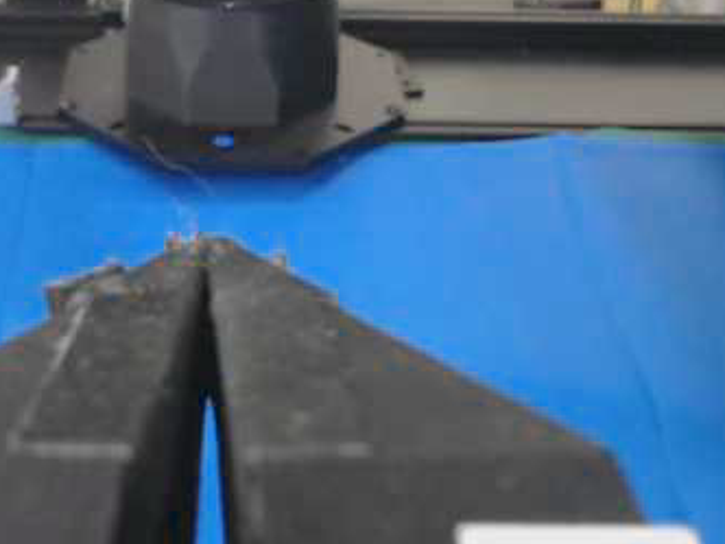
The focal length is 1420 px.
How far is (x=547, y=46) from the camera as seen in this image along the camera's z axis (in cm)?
95.0

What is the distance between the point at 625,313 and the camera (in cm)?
68.8

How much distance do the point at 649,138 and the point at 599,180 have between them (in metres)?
0.066

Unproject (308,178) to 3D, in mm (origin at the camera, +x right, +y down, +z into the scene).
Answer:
(-29, -51, 778)

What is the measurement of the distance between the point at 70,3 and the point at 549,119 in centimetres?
33.9

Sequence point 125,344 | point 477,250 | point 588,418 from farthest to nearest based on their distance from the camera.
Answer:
point 477,250
point 588,418
point 125,344

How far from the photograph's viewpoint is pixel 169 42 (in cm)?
77.0

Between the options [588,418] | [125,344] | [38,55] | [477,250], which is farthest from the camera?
[38,55]

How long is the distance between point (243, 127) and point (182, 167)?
4.9 cm

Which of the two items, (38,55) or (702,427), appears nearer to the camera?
(702,427)

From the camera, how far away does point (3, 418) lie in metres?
0.085

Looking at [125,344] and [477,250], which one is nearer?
[125,344]

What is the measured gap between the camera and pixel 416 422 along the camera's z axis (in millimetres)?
85

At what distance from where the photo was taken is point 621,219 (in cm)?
76.1

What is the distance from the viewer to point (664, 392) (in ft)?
2.089

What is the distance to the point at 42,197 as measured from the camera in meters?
0.742

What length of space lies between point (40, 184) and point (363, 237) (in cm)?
17.8

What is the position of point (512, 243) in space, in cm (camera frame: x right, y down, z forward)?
(7.6, -1.5, 73.3)

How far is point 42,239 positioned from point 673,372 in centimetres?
31.1

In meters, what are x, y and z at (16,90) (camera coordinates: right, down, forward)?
(-0.199, -0.104, 0.800)

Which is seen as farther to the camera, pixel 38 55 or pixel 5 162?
pixel 38 55

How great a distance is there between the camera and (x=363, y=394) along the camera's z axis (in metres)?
0.091

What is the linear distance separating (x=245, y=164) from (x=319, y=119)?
0.207 feet
